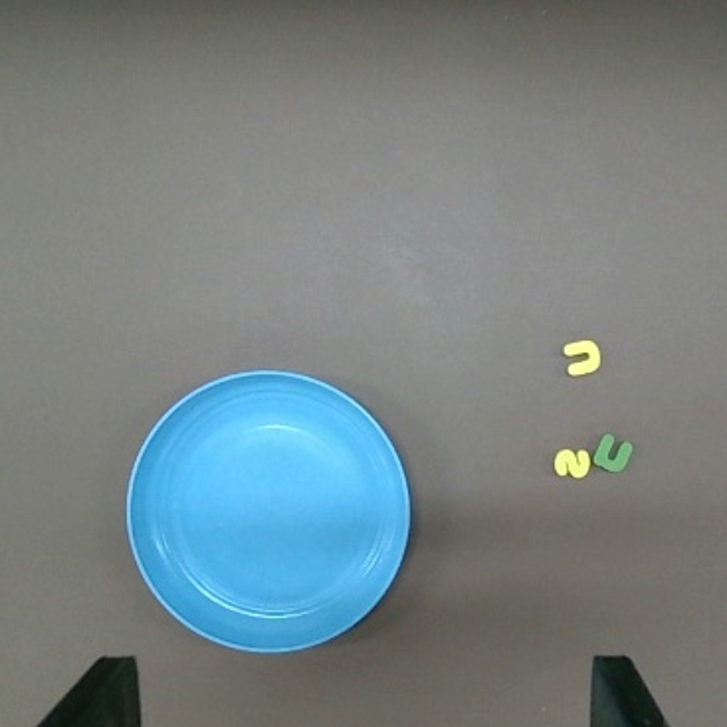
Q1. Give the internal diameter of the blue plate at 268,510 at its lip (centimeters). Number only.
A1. 19

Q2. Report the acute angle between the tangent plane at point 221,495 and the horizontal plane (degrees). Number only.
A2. 2

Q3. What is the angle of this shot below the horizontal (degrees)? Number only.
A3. 85

